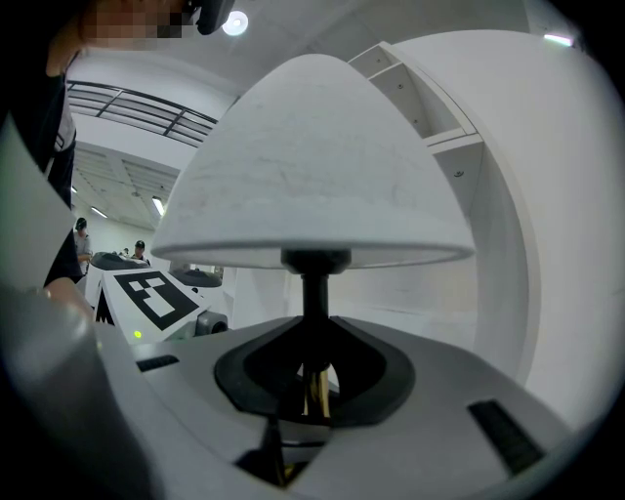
<question>How far into the scene is pixel (231, 307), counting from the camera?</question>
<answer>roughly 25.8 inches</answer>
<question>between pixel (429, 267) and pixel (211, 279) which is further from camera</question>
<answer>pixel (211, 279)</answer>
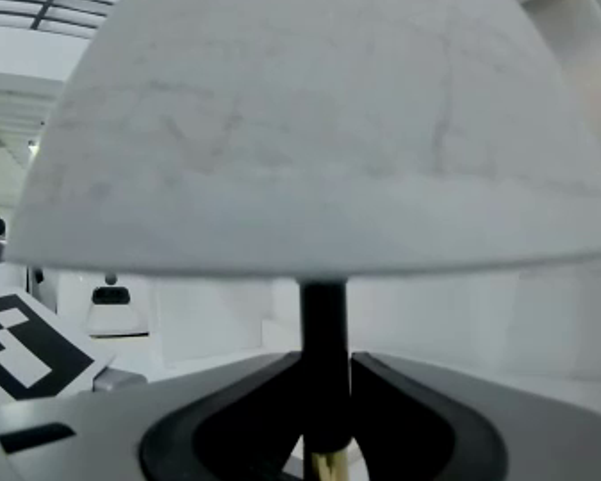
<question>How far into the scene is pixel (396, 371), counting from the camera?</question>
<answer>roughly 3.4 inches</answer>
<question>between pixel (263, 348) and pixel (534, 284) which is further from camera</question>
<answer>pixel (263, 348)</answer>
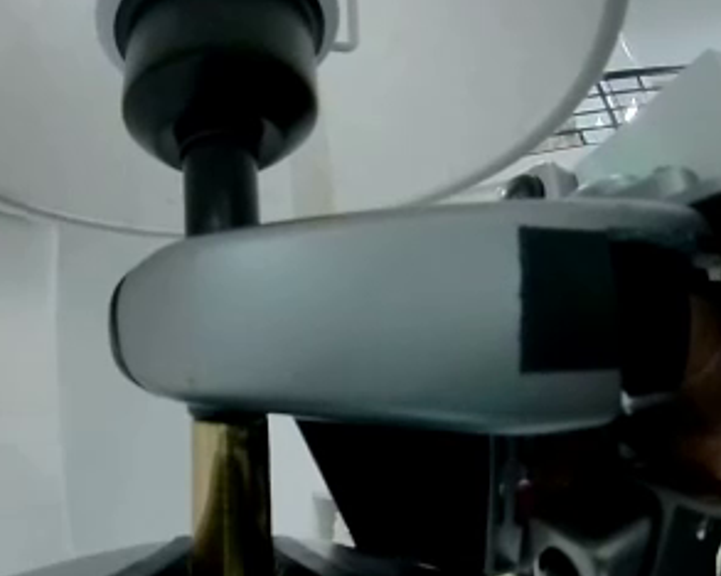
<question>How far into the scene is pixel (43, 390), counting from the camera?</question>
<answer>roughly 10.9 inches</answer>
<question>between pixel (43, 404) and pixel (67, 311) which is further from camera</question>
<answer>pixel (67, 311)</answer>
